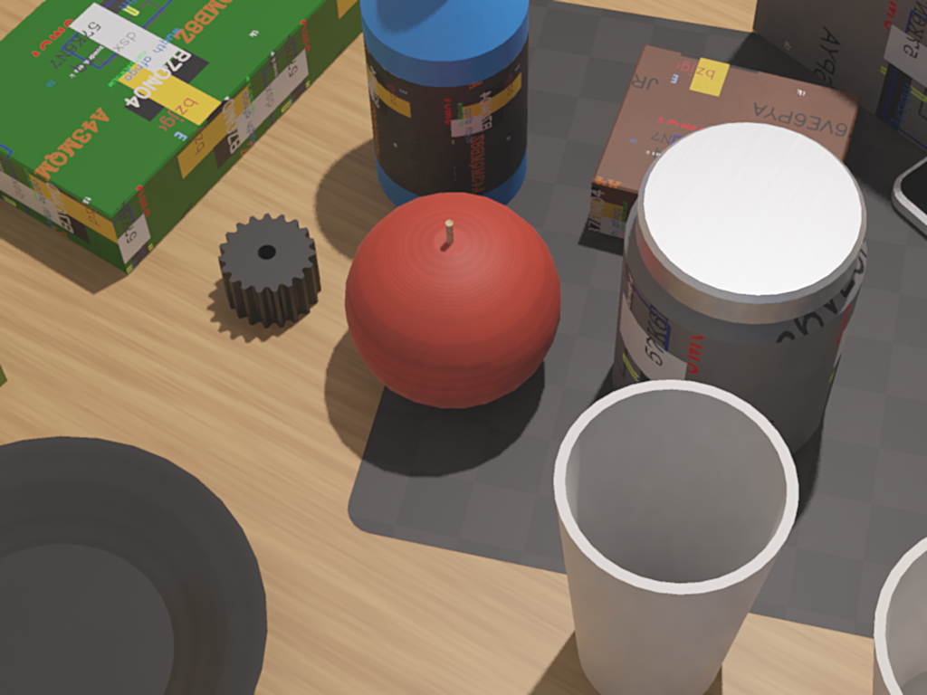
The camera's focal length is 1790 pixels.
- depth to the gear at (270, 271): 65.0 cm
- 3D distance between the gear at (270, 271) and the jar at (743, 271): 18.8 cm
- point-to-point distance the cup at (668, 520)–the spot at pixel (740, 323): 6.8 cm
